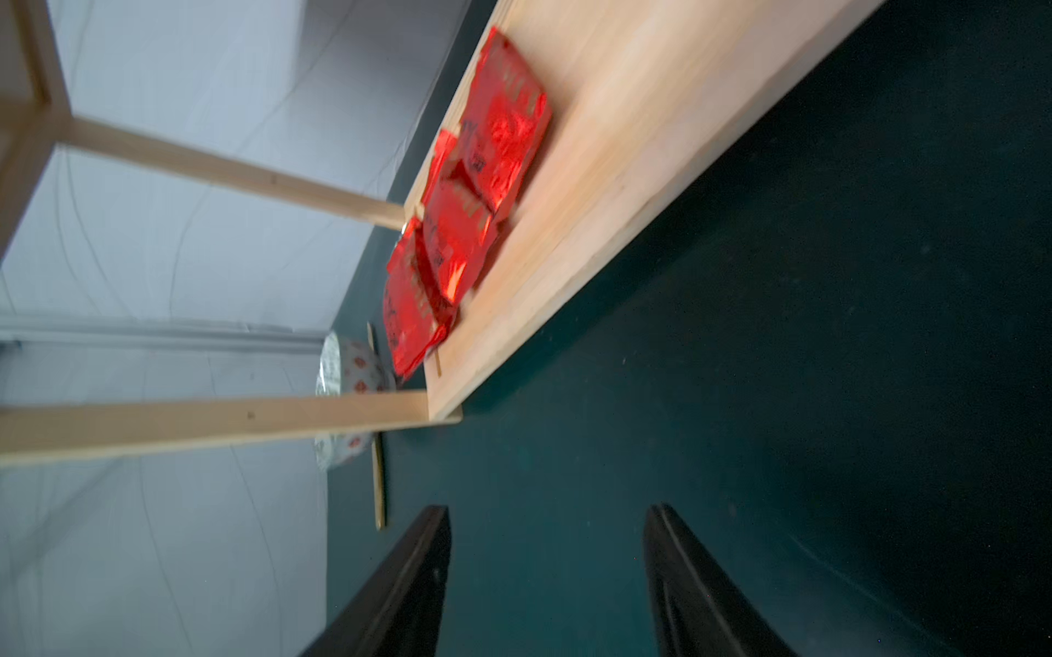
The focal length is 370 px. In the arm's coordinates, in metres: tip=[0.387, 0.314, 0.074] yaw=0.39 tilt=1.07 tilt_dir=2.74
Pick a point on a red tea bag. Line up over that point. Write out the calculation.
Red tea bag: at (506, 117)
Going straight down, the gripper lands at: (672, 495)
Offset right in the picture ≈ -0.044 m
Offset up in the picture ≈ 0.149 m
Picture right, in the arm's axes = (cos(yaw), sin(yaw)) = (cos(0.39), sin(0.39)) = (0.925, 0.380)
Picture up, in the arm's axes = (-sin(yaw), cos(yaw)) = (-0.380, 0.925)
Move = offset right × picture right + offset up × picture up = -0.044 × (0.925, 0.380) + 0.149 × (-0.380, 0.925) = (-0.097, 0.121) m
Goal = tip + move = (0.387, 0.314) + (-0.097, 0.121) = (0.290, 0.435) m
Length of the move = √((-0.097)² + 0.121²) = 0.155 m
Already lined up (within 0.02 m)? 0.155 ≥ 0.02, so no
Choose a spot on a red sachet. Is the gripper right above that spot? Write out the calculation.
Red sachet: at (458, 217)
Going straight down, the gripper lands at: (672, 495)
Offset right in the picture ≈ -0.091 m
Offset up in the picture ≈ 0.122 m
Picture right, in the arm's axes = (cos(yaw), sin(yaw)) = (cos(0.39), sin(0.39)) = (0.925, 0.380)
Picture up, in the arm's axes = (-sin(yaw), cos(yaw)) = (-0.380, 0.925)
Move = offset right × picture right + offset up × picture up = -0.091 × (0.925, 0.380) + 0.122 × (-0.380, 0.925) = (-0.131, 0.078) m
Goal = tip + move = (0.387, 0.314) + (-0.131, 0.078) = (0.256, 0.392) m
Length of the move = √((-0.131)² + 0.078²) = 0.152 m
Lined up (within 0.02 m)? 0.152 ≥ 0.02, so no
